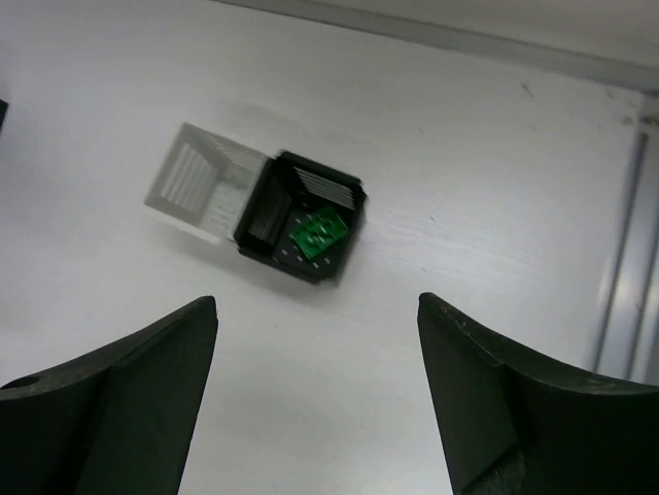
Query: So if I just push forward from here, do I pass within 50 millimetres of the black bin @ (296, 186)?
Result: No.
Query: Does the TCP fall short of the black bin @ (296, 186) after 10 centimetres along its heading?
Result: Yes.
